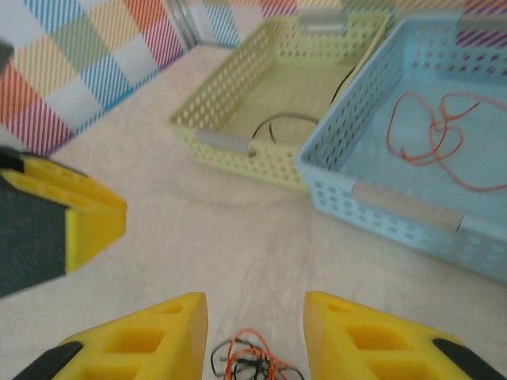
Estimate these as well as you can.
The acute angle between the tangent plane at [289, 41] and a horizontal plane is 85 deg.
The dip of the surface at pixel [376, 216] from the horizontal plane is 85 deg.
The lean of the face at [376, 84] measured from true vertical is 2 deg.
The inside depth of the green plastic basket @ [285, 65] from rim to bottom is 7.9 cm.
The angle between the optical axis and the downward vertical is 43 deg.
